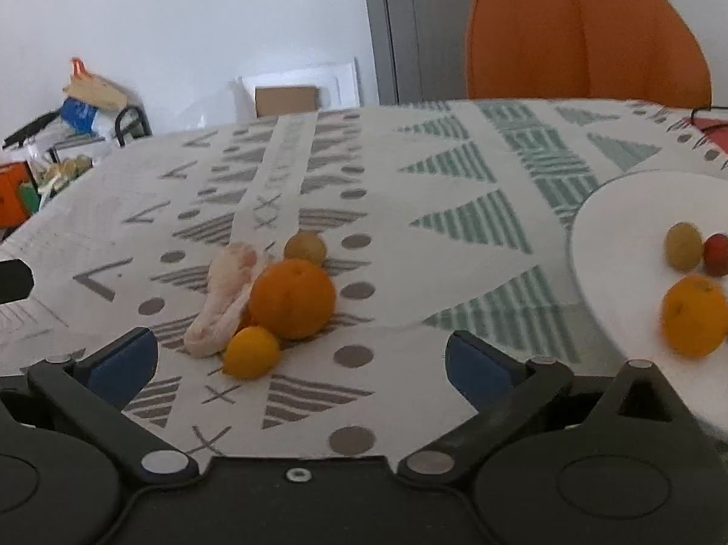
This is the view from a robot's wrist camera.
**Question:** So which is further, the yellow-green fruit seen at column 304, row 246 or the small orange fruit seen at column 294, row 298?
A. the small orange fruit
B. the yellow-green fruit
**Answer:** B

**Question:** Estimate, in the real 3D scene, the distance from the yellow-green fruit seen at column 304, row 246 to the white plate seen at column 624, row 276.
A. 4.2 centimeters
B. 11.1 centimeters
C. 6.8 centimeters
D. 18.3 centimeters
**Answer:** D

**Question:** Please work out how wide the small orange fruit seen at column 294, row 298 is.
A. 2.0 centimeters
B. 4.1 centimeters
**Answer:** B

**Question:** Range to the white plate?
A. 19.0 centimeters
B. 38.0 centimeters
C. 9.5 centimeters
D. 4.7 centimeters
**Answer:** A

